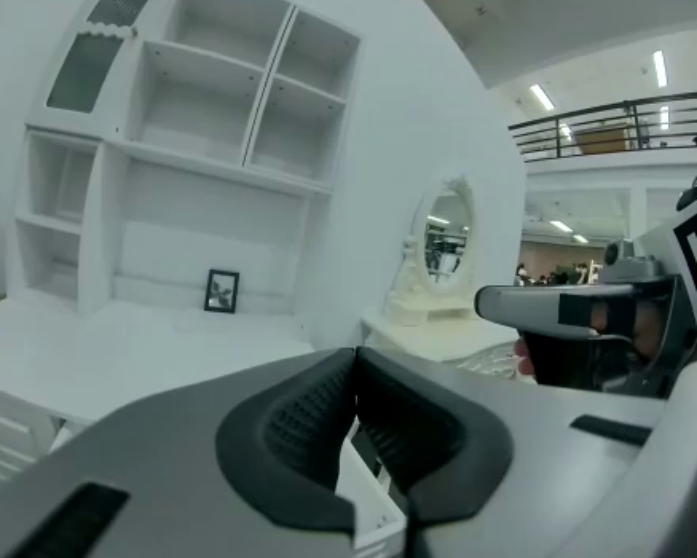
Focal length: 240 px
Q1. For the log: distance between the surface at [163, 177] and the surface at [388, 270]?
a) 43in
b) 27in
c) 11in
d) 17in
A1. a

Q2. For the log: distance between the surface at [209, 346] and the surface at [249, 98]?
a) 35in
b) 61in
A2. a

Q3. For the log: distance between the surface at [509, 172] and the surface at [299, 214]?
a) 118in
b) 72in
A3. b

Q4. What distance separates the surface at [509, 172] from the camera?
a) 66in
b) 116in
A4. a

